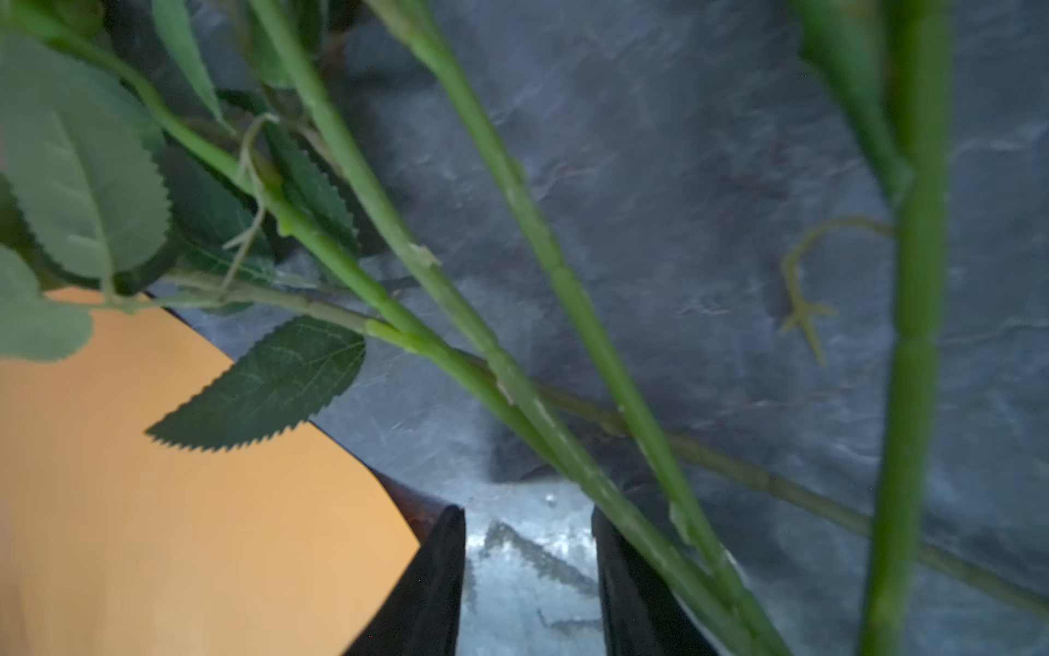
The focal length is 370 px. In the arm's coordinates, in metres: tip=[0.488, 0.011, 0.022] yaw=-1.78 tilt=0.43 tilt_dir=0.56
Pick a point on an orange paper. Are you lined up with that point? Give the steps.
Orange paper: pixel (169, 552)
Going straight down, the gripper lands at: (534, 505)
Gap right in the image ≈ -0.159 m
Gap up in the image ≈ -0.052 m
Image right, in the arm's axes = (cos(yaw), sin(yaw)) = (cos(-1.78), sin(-1.78)) = (-0.208, -0.978)
Image up, in the arm's axes = (-sin(yaw), cos(yaw)) = (0.978, -0.208)
Move = gap right × image right + gap up × image up = -0.159 × (-0.208, -0.978) + (-0.052) × (0.978, -0.208) = (-0.018, 0.166) m
Target = tip + move = (0.488, 0.011) + (-0.018, 0.166) = (0.470, 0.177) m
Distance to move = √((-0.018)² + 0.166²) = 0.167 m
Lined up (within 0.02 m)? 0.167 ≥ 0.02, so no
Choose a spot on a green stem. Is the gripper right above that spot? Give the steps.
Green stem: pixel (905, 493)
Going straight down, the gripper lands at: (534, 505)
Gap right in the image ≈ 0.080 m
Gap up in the image ≈ 0.019 m
Image right, in the arm's axes = (cos(yaw), sin(yaw)) = (cos(-1.78), sin(-1.78)) = (-0.208, -0.978)
Image up, in the arm's axes = (-sin(yaw), cos(yaw)) = (0.978, -0.208)
Move = gap right × image right + gap up × image up = 0.080 × (-0.208, -0.978) + 0.019 × (0.978, -0.208) = (0.002, -0.082) m
Target = tip + move = (0.488, 0.011) + (0.002, -0.082) = (0.490, -0.071) m
Distance to move = √(0.002² + (-0.082)²) = 0.082 m
Lined up (within 0.02 m)? 0.082 ≥ 0.02, so no
